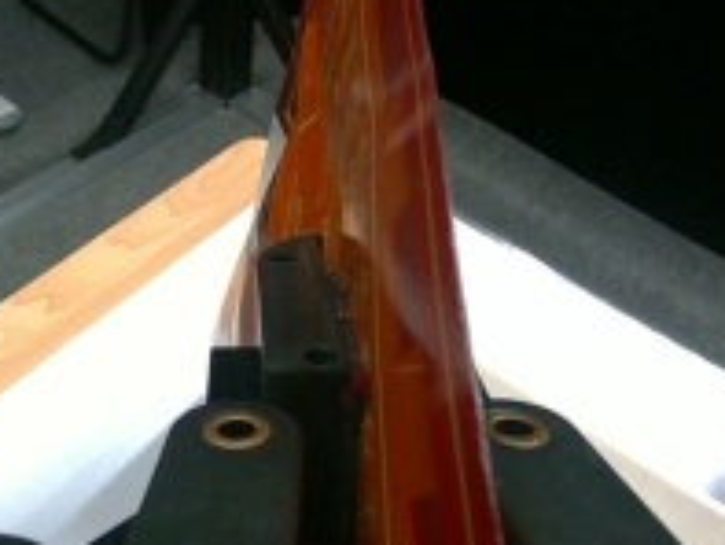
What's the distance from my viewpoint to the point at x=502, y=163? 1.596 m
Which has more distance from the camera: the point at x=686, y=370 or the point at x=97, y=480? the point at x=686, y=370
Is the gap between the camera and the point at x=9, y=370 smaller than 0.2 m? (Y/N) N
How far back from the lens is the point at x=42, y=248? 1.301 m
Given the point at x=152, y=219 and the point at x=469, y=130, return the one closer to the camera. the point at x=152, y=219
